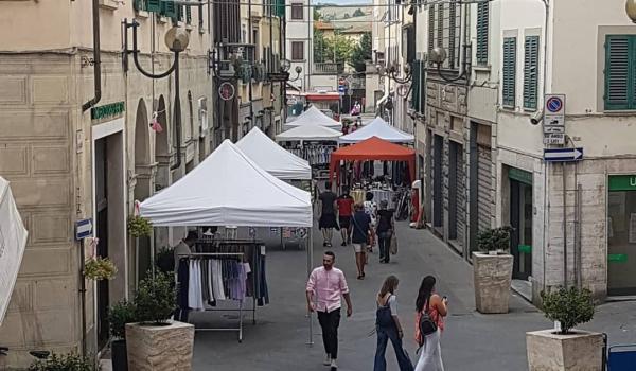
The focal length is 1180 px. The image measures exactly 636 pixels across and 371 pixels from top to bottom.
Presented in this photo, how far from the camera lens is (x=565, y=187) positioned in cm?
1878

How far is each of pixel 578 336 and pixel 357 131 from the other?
24593 millimetres

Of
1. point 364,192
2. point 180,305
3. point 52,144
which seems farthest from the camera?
point 364,192

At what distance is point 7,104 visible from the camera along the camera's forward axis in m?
12.7

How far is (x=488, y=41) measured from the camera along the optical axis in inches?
932

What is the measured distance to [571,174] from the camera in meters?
18.8

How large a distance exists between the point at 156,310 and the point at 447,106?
16298 millimetres

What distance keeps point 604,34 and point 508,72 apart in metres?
3.26

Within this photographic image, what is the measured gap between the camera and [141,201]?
1883 centimetres

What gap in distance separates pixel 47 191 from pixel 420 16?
23955mm

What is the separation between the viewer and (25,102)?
41.8 ft

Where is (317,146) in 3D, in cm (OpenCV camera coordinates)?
(-2, -157, 4784)

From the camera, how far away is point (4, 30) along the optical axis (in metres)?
12.5

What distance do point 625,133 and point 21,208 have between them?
10045 millimetres

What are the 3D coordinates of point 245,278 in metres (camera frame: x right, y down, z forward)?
(-1.05, 1.34, 17.11)

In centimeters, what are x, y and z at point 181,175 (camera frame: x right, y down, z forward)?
(-288, -21, 2500)

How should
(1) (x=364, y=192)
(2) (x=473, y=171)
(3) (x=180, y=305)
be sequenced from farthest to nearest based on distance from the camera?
(1) (x=364, y=192) → (2) (x=473, y=171) → (3) (x=180, y=305)

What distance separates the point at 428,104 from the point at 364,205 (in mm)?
6197

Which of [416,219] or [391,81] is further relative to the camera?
[391,81]

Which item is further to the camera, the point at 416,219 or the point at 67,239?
the point at 416,219

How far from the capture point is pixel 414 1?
3819cm

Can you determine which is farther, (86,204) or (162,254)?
(162,254)

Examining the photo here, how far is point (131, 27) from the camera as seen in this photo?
1672cm
